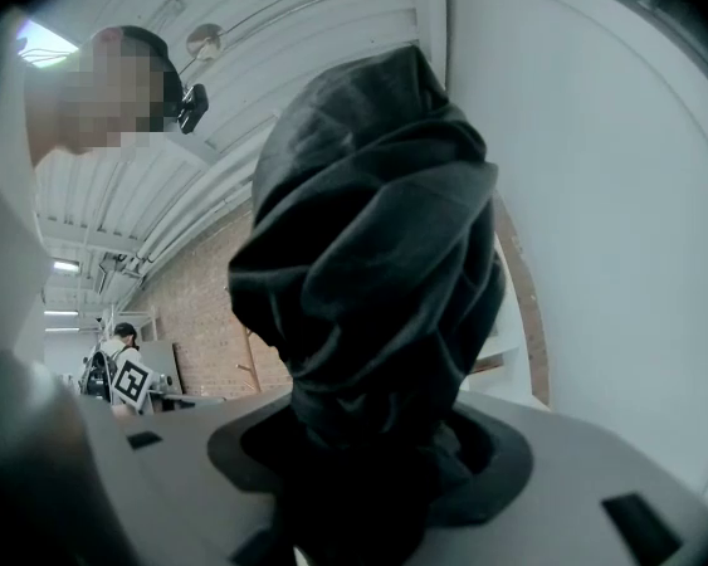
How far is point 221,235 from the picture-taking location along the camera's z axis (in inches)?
64.07

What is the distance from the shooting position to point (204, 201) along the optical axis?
140.9cm

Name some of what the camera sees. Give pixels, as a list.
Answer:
- umbrella (372, 287)

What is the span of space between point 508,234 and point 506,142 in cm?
51.8

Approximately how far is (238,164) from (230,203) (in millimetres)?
467

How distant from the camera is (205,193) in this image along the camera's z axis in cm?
133.1

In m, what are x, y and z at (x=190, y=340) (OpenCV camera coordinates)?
(-1.778, 0.595, 1.651)

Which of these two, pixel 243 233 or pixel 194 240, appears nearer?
pixel 243 233

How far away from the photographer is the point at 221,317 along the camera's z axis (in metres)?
1.507

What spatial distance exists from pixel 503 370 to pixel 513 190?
3.230 feet

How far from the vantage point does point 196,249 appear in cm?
175.8

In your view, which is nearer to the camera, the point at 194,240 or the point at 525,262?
the point at 525,262

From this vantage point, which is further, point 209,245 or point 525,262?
point 209,245

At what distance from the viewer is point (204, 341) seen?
156.9cm

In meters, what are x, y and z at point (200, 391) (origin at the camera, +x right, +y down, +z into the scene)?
(-1.669, 1.144, 1.552)

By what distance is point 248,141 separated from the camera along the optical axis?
107.3 centimetres

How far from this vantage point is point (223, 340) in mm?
1479

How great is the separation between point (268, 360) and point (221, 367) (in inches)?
24.54
